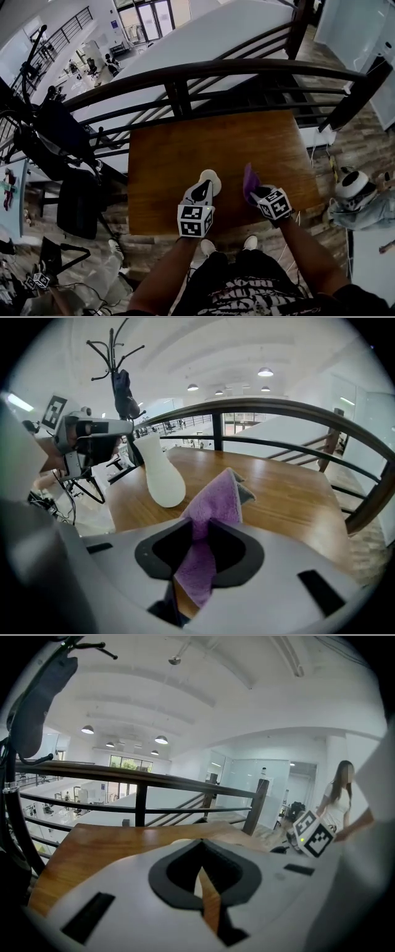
**Question:** Tell me the depth offset from the point at x=220, y=500 to the pot @ x=162, y=476. Answer in a sentence.
**Answer:** I'd say 0.103 m.

**Question:** Can you tell if the point at x=247, y=456 is more than 0.2 m away from the camera? True or false?
**Answer:** true

**Question:** Please tell me the depth of the point at x=247, y=398 as seen from the camera. Answer in a sentence.
**Answer:** Its depth is about 0.371 m.

**Question:** Of the two, the point at x=245, y=461 and the point at x=163, y=463, which one is farther back? Answer in a sentence.
**Answer:** The point at x=245, y=461 lies farther out.

**Question:** What depth does the camera see the point at x=212, y=502 at? Tell me briefly.
**Answer:** Depth: 0.106 m.

**Question:** Depth estimate for the point at x=238, y=509, please. Answer in a sentence.
**Answer:** That's 0.102 m.

